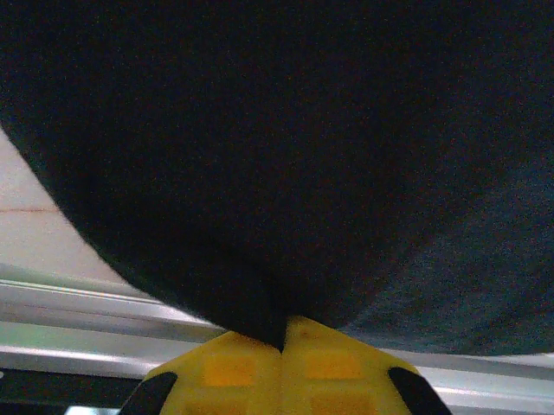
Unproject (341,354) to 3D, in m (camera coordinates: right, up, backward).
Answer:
(0.013, -0.031, -0.071)

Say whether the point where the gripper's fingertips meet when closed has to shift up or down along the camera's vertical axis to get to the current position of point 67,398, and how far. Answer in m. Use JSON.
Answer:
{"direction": "down", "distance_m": 0.027}

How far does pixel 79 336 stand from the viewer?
112 mm

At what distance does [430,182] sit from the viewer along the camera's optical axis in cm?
8.4

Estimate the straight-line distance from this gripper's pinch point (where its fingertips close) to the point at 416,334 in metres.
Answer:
0.06

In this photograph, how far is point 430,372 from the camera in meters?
0.14

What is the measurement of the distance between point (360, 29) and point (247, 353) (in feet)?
0.22

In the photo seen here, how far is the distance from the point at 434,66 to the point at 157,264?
77mm

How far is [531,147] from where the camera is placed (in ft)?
0.26

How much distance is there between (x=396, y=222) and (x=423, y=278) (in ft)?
0.09

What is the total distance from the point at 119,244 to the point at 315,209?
49 millimetres

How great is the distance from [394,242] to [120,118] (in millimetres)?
74

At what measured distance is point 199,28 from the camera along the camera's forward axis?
61 millimetres

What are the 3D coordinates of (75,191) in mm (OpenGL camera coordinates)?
(-45, 3, -76)

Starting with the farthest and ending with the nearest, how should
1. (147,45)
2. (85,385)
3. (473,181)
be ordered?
(85,385) > (473,181) > (147,45)

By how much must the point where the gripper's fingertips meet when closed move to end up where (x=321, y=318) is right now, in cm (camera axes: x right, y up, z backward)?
(1.2, 0.0, -1.2)

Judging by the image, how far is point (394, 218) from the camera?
0.291 feet

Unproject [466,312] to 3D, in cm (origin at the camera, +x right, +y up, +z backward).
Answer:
(6.4, -3.6, -11.5)

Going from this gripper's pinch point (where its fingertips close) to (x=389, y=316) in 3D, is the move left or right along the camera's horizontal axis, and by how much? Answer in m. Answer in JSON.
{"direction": "right", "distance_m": 0.036}

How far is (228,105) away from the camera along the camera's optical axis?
6.9cm

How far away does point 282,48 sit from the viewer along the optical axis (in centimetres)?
6.4

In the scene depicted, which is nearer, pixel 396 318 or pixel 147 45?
pixel 147 45

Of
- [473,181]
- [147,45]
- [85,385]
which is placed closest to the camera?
[147,45]

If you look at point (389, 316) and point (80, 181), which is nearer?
point (80, 181)

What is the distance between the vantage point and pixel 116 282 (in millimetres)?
93

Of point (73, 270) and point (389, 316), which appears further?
point (389, 316)
